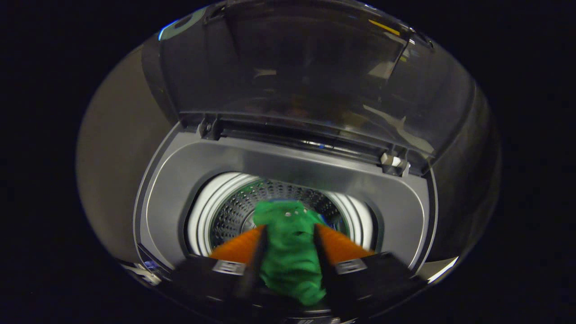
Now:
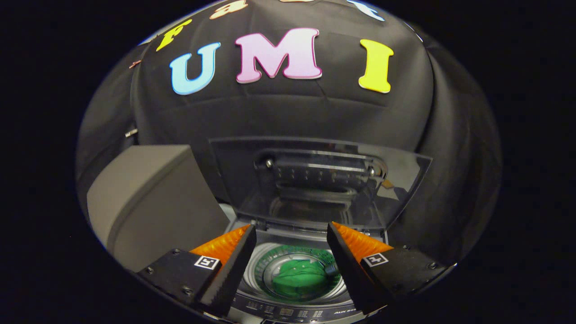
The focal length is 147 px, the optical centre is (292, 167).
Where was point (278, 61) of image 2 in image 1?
out of view
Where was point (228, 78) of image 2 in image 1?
out of view
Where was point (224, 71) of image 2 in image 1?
out of view
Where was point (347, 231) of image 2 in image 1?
moved
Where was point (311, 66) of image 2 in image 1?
out of view
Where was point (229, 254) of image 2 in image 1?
on the gripper
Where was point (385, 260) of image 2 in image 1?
on the gripper
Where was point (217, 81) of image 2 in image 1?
out of view
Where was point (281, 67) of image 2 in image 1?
out of view
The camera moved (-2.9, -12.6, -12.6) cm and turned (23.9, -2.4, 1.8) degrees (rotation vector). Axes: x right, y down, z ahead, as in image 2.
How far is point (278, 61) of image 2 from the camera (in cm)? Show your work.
In image 1: out of view, so can't triangulate
Depth by eye ≈ 50.1 cm
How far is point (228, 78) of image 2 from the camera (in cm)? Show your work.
In image 1: out of view, so can't triangulate
Depth by eye ≈ 56.4 cm
